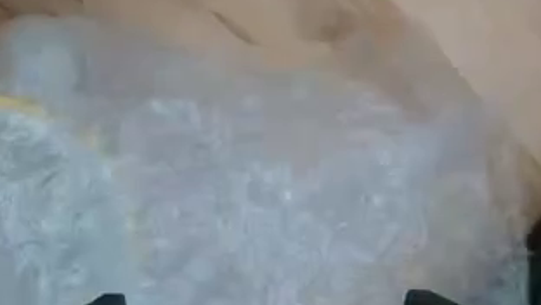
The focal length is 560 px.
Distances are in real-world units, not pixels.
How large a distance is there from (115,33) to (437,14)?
15.1 cm

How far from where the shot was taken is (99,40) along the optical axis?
244 millimetres

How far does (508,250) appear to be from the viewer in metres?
0.27

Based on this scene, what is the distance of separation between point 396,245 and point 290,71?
0.09 m

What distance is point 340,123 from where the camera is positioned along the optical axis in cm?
26.0

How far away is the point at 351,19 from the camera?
0.903 ft

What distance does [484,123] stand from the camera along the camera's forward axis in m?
0.28

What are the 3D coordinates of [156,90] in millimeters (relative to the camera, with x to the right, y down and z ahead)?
(-48, -26, 236)

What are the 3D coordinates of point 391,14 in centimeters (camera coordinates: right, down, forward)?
(5.5, -6.4, 27.9)

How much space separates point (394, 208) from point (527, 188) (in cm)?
7.4

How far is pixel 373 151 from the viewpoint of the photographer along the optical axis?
26.0cm

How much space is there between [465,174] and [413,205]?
32 millimetres

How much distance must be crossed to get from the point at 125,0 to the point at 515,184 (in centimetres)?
20.2

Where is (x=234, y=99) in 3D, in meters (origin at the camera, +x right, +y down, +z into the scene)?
(-0.016, -0.023, 0.251)

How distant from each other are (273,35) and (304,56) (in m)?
0.02

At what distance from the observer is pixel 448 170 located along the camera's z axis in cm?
27.2

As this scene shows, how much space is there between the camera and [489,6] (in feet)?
0.95

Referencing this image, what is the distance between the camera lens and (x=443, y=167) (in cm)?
27.1
